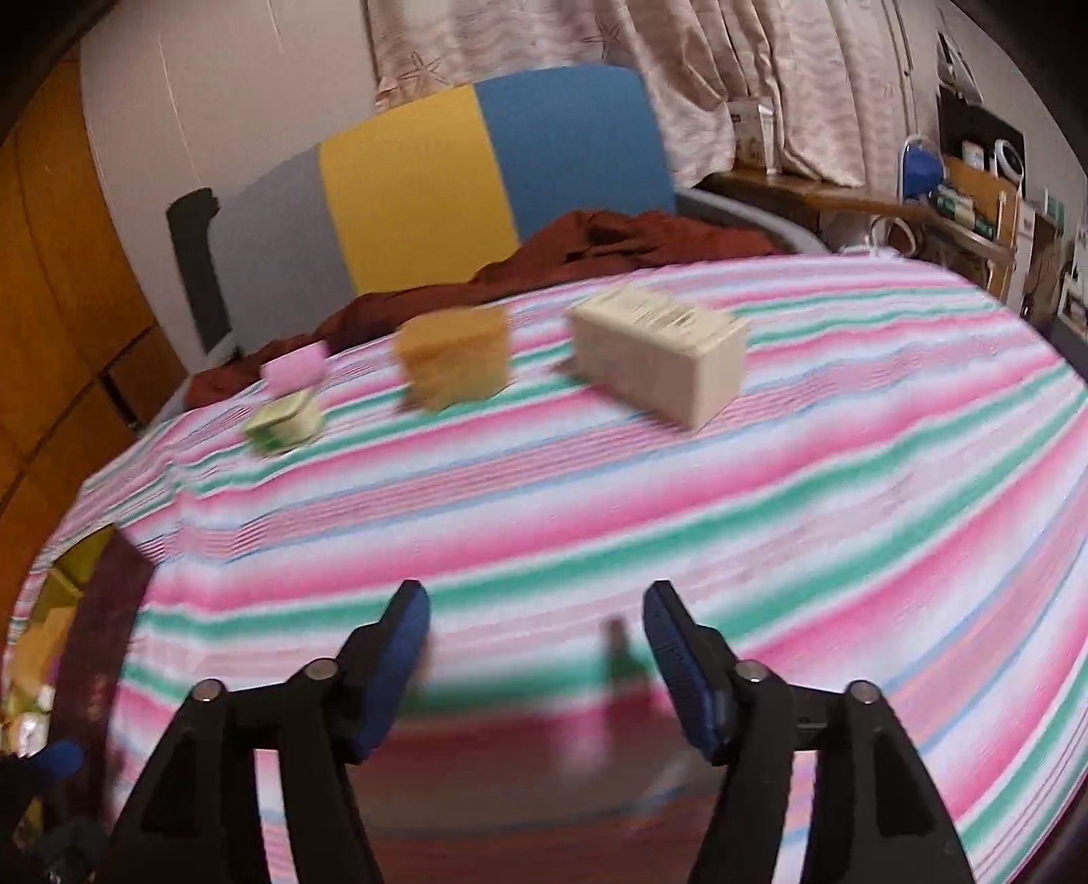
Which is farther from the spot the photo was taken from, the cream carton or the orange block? the orange block
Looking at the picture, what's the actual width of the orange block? 6.9 cm
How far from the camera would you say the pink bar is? 34.4 cm
